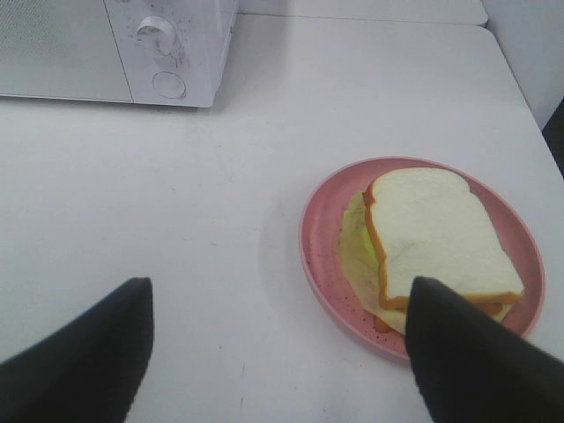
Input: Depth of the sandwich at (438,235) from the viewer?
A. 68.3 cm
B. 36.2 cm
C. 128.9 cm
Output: B
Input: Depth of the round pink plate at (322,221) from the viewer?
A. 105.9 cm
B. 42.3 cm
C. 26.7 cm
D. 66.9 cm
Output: B
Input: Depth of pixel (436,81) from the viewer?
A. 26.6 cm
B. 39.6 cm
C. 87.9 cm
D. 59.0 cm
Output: D
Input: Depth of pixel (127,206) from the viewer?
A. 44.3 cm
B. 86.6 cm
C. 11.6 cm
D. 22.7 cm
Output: A
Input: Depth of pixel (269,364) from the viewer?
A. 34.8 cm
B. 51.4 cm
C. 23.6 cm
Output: A
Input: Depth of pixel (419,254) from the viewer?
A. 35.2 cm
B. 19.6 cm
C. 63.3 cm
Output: A
